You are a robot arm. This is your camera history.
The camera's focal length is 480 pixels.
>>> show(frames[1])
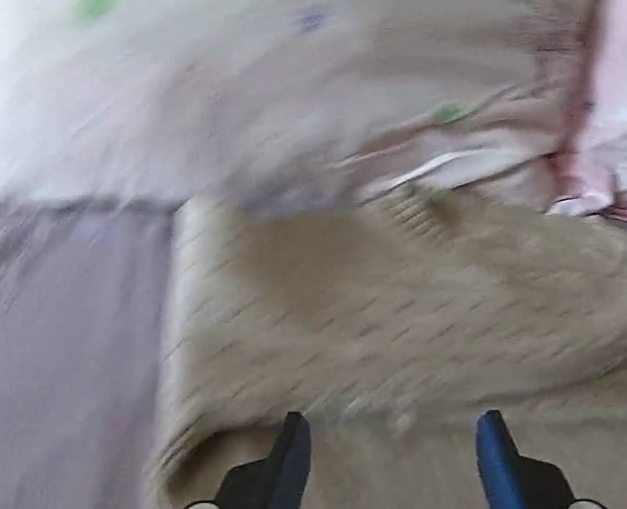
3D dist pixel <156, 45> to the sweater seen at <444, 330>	238mm
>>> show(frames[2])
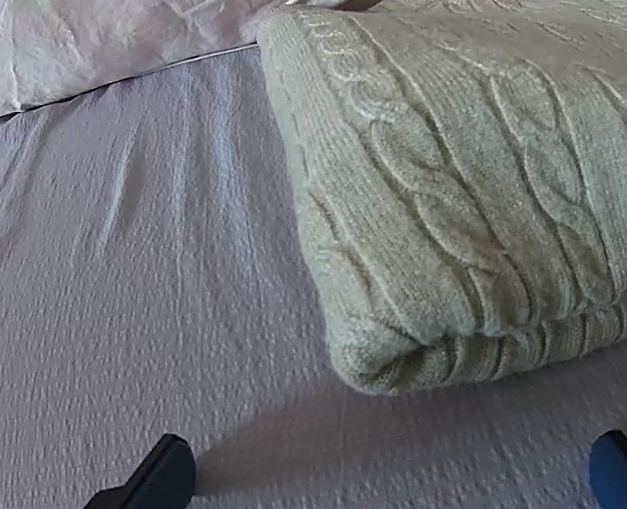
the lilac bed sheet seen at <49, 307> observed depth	151mm
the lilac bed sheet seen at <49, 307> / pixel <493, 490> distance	152mm
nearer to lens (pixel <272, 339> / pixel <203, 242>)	Pixel <272, 339>
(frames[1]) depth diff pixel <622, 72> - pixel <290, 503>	252mm
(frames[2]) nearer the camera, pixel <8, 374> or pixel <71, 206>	Pixel <8, 374>
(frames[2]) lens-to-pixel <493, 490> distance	95mm
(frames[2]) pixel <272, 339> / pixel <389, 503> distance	56mm
